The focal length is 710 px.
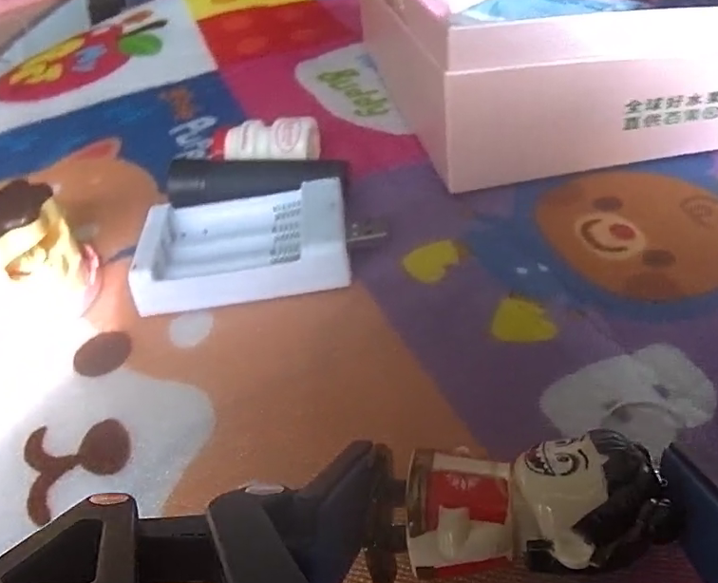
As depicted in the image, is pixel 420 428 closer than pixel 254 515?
No

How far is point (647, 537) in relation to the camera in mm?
122

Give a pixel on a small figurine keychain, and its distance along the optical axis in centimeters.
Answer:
[536, 513], 12.3 centimeters

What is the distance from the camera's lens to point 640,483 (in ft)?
0.404

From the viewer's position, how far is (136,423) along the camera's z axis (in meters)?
0.205

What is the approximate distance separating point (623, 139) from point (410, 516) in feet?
0.662

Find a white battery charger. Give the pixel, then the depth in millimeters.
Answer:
[241,252], 253 millimeters

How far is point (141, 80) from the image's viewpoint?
1.434 ft

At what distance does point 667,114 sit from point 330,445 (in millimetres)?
194

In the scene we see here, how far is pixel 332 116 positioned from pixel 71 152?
14.9 centimetres

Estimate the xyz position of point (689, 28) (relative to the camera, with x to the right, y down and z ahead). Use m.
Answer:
(0.128, -0.106, 0.247)

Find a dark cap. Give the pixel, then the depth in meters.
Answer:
(7, 210), 0.233 meters

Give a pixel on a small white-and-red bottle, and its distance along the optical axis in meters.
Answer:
(274,140), 0.289 meters

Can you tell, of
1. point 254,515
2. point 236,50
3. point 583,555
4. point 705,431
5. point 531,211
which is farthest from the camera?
point 236,50

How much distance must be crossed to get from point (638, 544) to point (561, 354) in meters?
0.085

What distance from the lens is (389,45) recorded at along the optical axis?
342 mm

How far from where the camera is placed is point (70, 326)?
0.246m

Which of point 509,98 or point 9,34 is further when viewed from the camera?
point 9,34

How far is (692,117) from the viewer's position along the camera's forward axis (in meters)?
0.271

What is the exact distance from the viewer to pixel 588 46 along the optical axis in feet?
0.811

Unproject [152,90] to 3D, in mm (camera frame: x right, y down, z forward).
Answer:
(-134, -123, 422)
